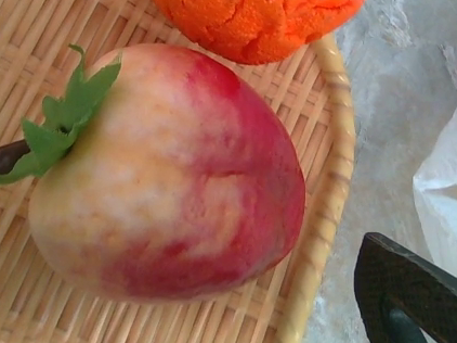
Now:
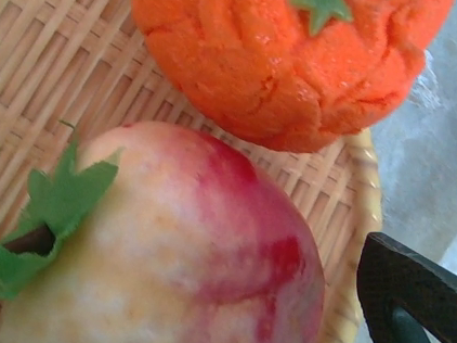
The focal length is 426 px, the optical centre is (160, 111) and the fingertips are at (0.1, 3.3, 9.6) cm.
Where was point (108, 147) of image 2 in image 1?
[111, 59]
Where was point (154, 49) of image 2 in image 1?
out of view
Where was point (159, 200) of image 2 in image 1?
[156, 92]
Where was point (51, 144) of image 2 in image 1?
[59, 79]
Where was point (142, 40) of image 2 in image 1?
out of view
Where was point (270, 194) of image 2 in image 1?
[250, 94]
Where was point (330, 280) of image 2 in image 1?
[312, 189]
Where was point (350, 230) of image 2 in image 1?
[328, 146]
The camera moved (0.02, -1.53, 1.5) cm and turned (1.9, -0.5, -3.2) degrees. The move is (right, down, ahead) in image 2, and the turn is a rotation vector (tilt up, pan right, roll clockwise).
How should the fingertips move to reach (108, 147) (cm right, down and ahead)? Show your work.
Match in image 1: (111, 59)
Lens distortion: small
Corrected for the turn = (111, 59) rotated by (-1.9, 0.5, 3.2) degrees = (118, 71)
Shift in y = 71 - 147 = -76 px
Pixels from centre = 71 - 111 = -40 px
Depth = (focal length * move down - pixels from centre * move ahead) / shift = (426 * (-1.53) - (-40) * 1.5) / (-76) = (-651.78 - (-60)) / (-76) = -591.78 / (-76) = 7.8 cm
Right of the camera = (x - centre x) * depth / focal length = (108 - 160) * 7.8 / 426 = -1.0 cm
Down from the camera = (y - centre y) * depth / focal length = (147 - 111) * 7.8 / 426 = 0.7 cm
Offset = (right, down, depth) - fingertips = (-1.0, 0.7, 7.8) - (0.1, 3.3, 9.6) = (-1.1, -2.6, -1.8) cm
Would closing now pinch that exact spot? no
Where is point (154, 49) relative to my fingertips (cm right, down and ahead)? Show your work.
Match in image 1: out of view, so can't triangulate
Depth: about 8.1 cm
Right of the camera = (x - centre x) * depth / focal length = (154 - 160) * 8.1 / 426 = -0.1 cm
Down from the camera = (y - centre y) * depth / focal length = (49 - 111) * 8.1 / 426 = -1.2 cm
Offset = (right, down, depth) - fingertips = (-0.1, -1.2, 8.1) - (0.1, 3.3, 9.6) = (-0.2, -4.5, -1.5) cm
Would closing now pinch that exact spot? no
